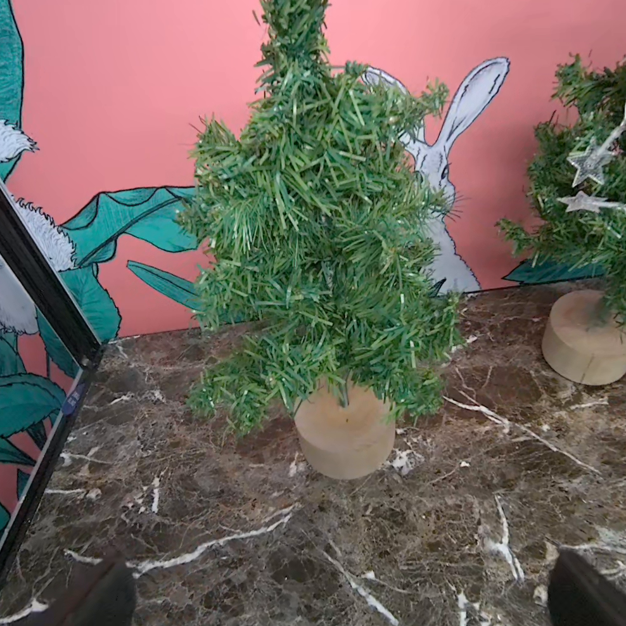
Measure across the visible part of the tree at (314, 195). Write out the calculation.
Real size ≈ 14.5 cm
Edges: (190, 202), (429, 189)
Size in pixels = √((429 − 190)² + (202 − 189)²) = 239 px
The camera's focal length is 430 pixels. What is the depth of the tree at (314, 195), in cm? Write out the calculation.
Depth = focal length × real size / size in pixels = 430 × 14.5 / 239 = 26.1 cm
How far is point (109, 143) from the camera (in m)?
0.490
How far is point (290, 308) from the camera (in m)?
0.257
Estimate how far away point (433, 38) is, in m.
0.455
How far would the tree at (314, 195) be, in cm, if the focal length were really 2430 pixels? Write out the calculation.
Depth = focal length × real size / size in pixels = 2430 × 14.5 / 239 = 147.4 cm
